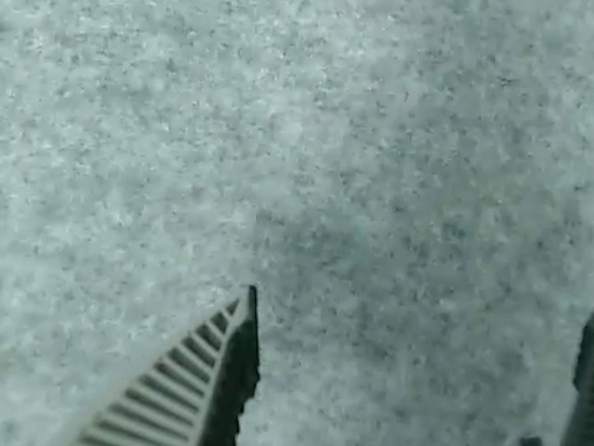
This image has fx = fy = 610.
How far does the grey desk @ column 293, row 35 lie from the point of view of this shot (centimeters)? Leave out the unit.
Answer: 16.7
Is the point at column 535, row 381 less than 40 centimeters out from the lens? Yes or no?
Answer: Yes.
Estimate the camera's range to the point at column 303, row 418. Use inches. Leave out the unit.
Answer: 6.3
